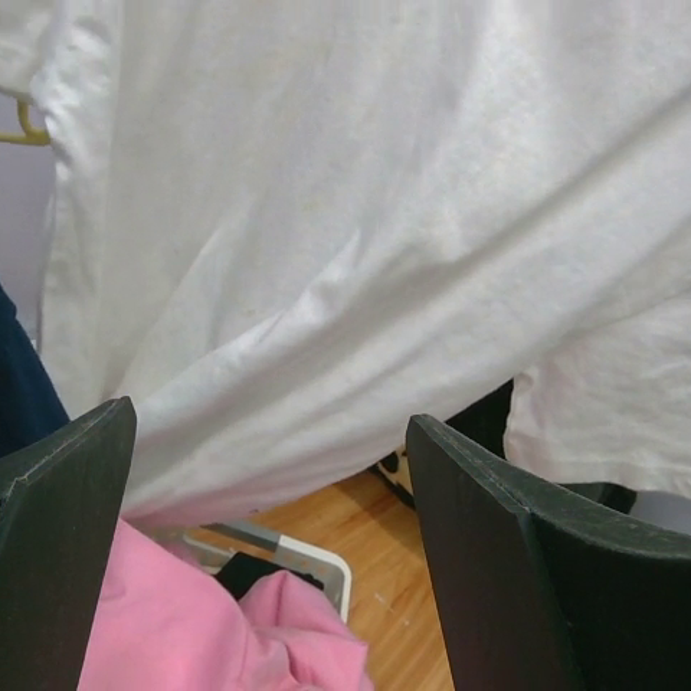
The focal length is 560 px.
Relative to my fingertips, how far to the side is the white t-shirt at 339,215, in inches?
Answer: Right: 1.2 inches
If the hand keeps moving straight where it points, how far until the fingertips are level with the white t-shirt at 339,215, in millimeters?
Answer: 140 millimeters
